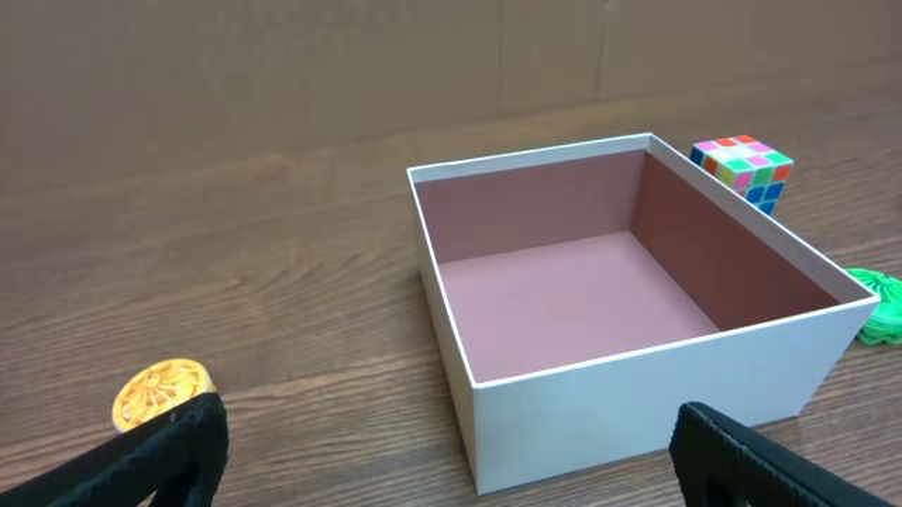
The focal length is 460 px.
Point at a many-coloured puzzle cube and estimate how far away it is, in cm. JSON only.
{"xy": [747, 164], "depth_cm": 37.2}
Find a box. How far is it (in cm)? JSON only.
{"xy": [630, 297], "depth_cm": 33.5}
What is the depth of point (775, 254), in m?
0.255
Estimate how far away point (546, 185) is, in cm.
34.7
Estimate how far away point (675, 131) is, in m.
0.554
